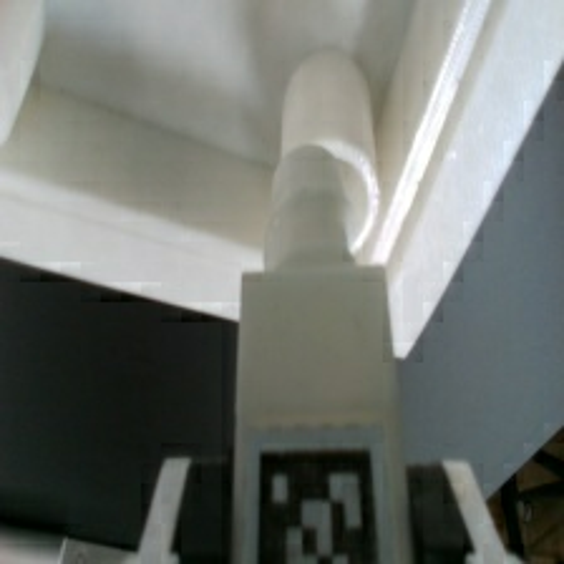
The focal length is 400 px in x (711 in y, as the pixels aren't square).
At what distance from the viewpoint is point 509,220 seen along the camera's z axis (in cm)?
17.3

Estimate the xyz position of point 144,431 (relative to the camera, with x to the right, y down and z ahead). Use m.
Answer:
(-0.095, 0.059, 0.269)

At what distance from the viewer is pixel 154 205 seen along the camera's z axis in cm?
13.5

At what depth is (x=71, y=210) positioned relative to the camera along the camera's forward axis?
0.13 m

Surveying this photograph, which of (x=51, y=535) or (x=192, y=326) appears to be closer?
(x=192, y=326)

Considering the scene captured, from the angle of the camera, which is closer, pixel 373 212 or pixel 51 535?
pixel 373 212

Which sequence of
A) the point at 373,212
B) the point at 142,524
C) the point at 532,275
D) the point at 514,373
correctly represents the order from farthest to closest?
the point at 142,524 > the point at 514,373 > the point at 532,275 > the point at 373,212

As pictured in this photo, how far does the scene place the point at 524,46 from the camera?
103 millimetres

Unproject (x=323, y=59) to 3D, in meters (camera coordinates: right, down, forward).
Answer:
(0.012, -0.040, 0.130)

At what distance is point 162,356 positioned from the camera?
226mm

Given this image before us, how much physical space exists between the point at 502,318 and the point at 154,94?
17.6cm

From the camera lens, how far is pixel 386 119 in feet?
0.46

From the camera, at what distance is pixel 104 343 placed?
0.22m

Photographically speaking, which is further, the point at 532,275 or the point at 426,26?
the point at 532,275

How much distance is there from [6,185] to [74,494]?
0.24 metres

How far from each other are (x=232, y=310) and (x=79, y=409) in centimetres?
15.7

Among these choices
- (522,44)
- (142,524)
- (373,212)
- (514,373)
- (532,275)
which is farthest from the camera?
(142,524)

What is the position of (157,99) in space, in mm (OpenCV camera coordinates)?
(-46, -36, 142)

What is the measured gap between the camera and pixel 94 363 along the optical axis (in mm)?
231

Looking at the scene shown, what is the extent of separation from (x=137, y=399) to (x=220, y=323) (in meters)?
0.07

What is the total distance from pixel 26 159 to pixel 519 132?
0.496 ft

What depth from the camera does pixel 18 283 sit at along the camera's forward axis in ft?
0.65

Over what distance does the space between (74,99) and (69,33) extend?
0.047ft
